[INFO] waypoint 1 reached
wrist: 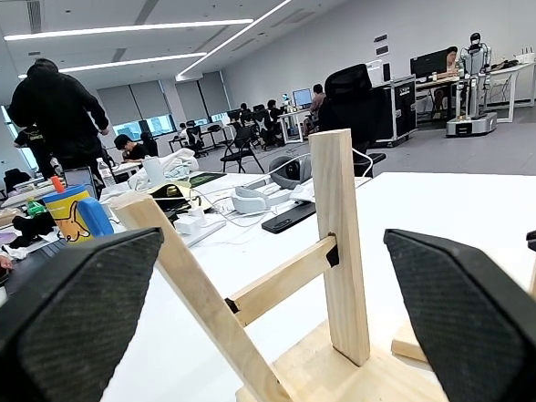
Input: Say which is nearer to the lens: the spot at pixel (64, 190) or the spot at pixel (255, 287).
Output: The spot at pixel (255, 287)
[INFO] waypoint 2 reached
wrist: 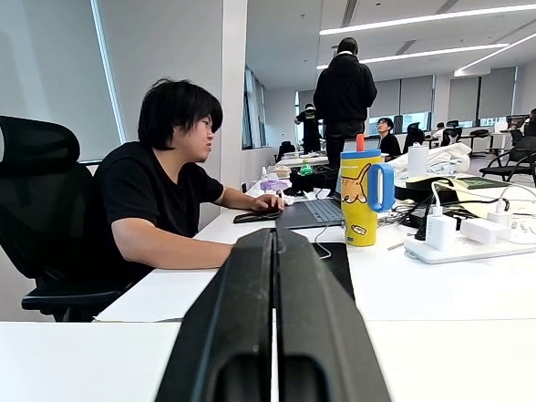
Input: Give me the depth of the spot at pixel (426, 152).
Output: 50.3 inches
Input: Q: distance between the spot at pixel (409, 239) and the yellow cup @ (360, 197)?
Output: 5.1 inches
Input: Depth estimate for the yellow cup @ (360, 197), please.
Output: 22.9 inches
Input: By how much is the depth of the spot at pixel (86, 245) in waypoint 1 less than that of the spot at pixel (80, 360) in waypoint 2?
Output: 10.0 inches
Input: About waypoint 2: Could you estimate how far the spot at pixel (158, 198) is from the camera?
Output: 30.0 inches
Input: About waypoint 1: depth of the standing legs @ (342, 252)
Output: 9.9 inches
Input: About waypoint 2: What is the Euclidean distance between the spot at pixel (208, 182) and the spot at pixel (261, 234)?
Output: 38.0 inches
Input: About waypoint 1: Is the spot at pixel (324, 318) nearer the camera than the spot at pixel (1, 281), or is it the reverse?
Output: The spot at pixel (324, 318)
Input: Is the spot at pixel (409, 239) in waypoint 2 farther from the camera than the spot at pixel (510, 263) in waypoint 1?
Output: Yes
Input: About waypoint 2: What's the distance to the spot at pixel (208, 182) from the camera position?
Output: 40.3 inches
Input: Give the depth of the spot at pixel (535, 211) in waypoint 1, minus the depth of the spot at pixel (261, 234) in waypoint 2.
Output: 14.5 inches
